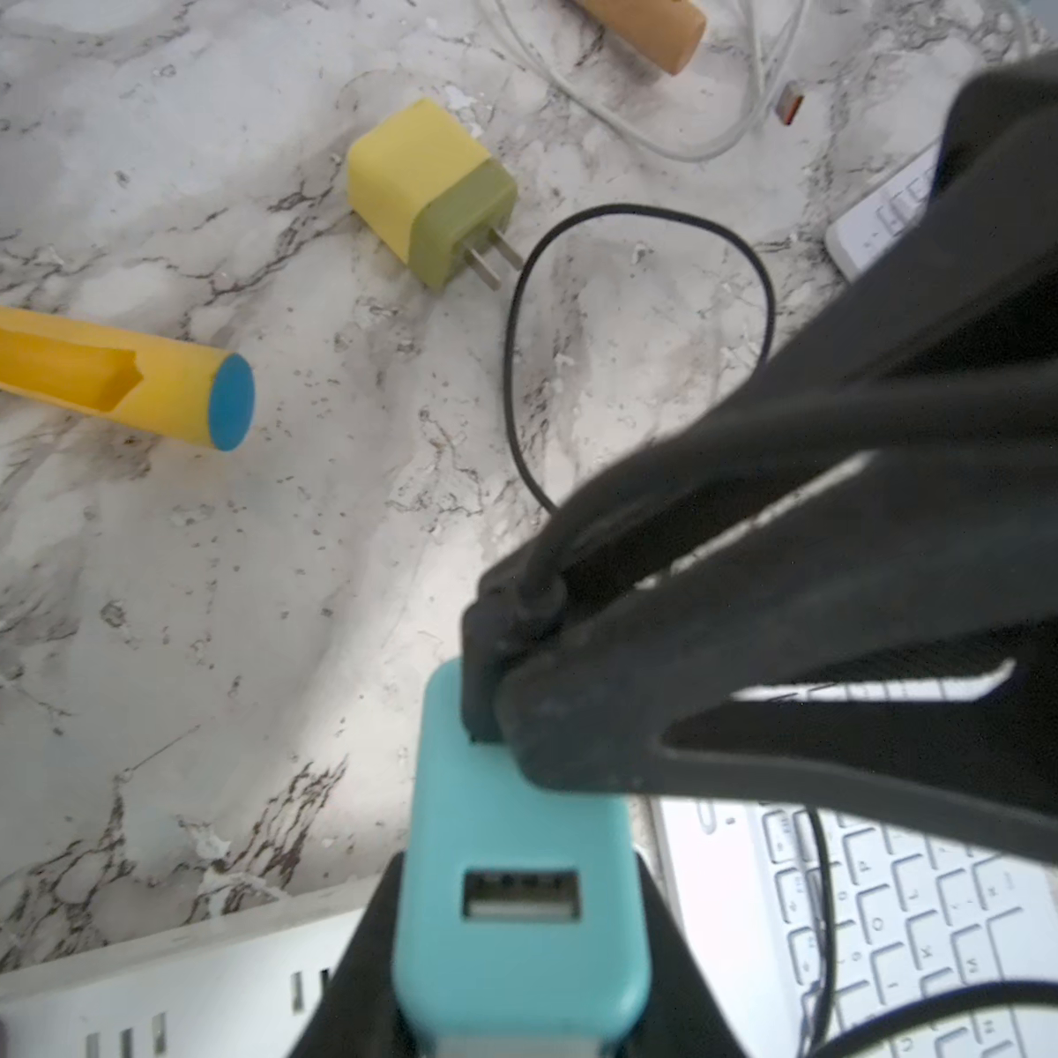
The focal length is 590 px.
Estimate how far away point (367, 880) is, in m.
0.17
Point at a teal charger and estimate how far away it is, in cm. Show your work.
Location: (509, 835)
Edges: (406, 857), (635, 856)
Span in pixels = √((635 - 406)² + (857 - 856)²) = 229 px
Real span ≈ 2.6 cm
Depth = focal length · real span / span in pixels = 590 · 2.6 / 229 = 6.7 cm
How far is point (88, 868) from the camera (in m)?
0.15
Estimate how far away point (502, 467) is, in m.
0.21
